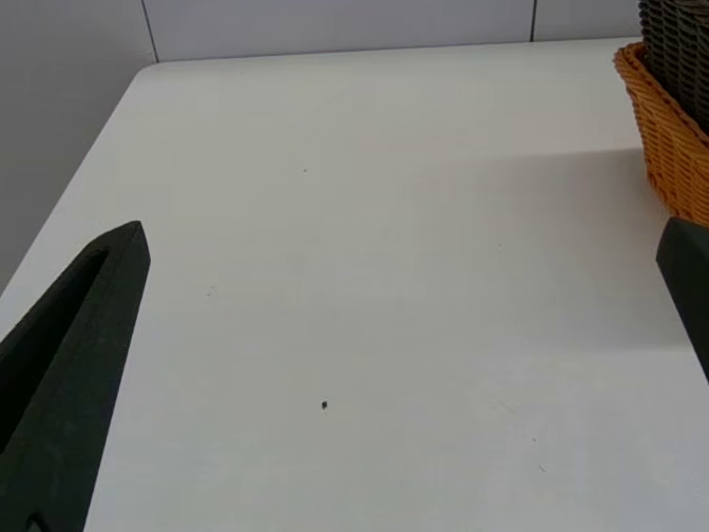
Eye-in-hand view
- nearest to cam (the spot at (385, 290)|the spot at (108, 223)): The spot at (385, 290)
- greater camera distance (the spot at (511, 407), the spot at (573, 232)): The spot at (573, 232)
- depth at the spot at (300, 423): 14 inches
